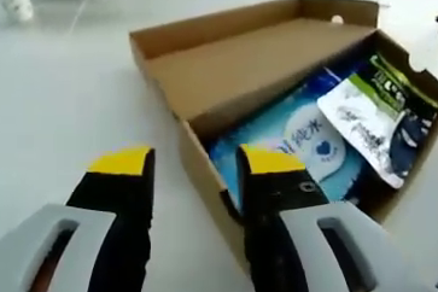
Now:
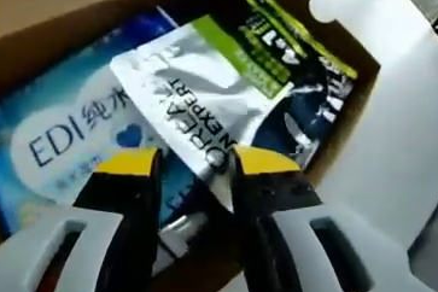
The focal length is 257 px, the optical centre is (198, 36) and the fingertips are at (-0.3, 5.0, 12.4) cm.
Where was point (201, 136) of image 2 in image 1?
[367, 141]
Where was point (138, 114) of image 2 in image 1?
[330, 134]
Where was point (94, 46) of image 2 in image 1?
[294, 95]
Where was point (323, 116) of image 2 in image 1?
[421, 130]
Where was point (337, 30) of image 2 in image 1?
[426, 76]
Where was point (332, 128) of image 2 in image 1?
[426, 138]
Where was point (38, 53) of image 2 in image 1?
[254, 101]
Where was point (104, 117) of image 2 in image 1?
[306, 139]
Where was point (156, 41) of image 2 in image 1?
[334, 90]
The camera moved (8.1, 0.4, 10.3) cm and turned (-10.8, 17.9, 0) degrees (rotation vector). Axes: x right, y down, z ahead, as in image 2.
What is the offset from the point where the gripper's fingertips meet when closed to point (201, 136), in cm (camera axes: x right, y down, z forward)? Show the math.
In image 1: (367, 141)
Lens distortion: too large to triangulate
Depth by eye ≈ 12.1 cm
Right of the camera ≈ 0.2 cm
Down from the camera ≈ 4.9 cm
Offset = (right, down, depth) - fingertips = (0.2, 4.9, 12.1) - (-0.3, 5.0, 12.4) = (0.5, -0.1, -0.3) cm
Between the fingers? yes
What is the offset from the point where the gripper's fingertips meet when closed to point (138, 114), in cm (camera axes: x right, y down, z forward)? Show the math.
In image 1: (330, 134)
Lens distortion: too large to triangulate
Depth by eye ≈ 13.7 cm
Right of the camera ≈ -3.4 cm
Down from the camera ≈ 4.3 cm
Offset = (right, down, depth) - fingertips = (-3.4, 4.3, 13.7) - (-0.3, 5.0, 12.4) = (-3.1, -0.7, 1.3) cm
Between the fingers? maybe
